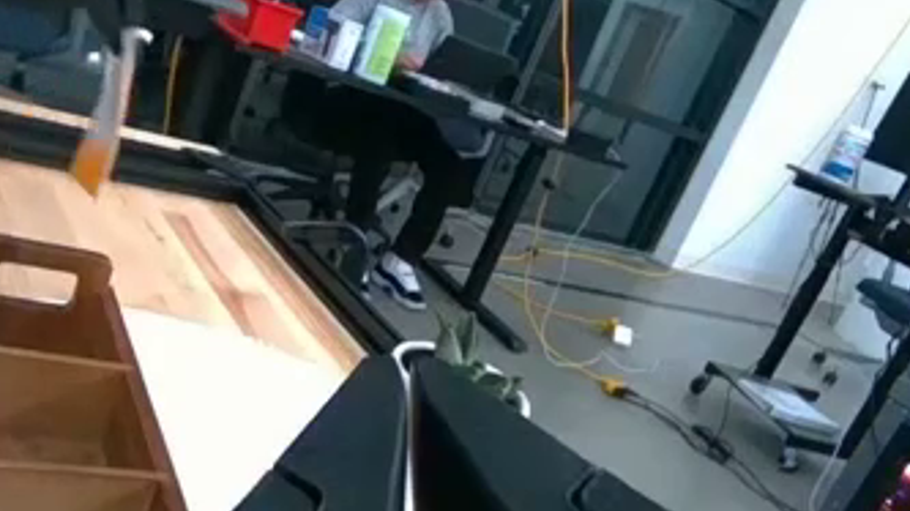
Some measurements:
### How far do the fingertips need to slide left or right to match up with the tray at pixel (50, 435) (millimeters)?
About 133 mm to the left.

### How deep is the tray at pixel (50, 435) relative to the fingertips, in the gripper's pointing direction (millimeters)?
The tray at pixel (50, 435): 236 mm.

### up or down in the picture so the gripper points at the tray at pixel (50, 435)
Down, in its own frame.

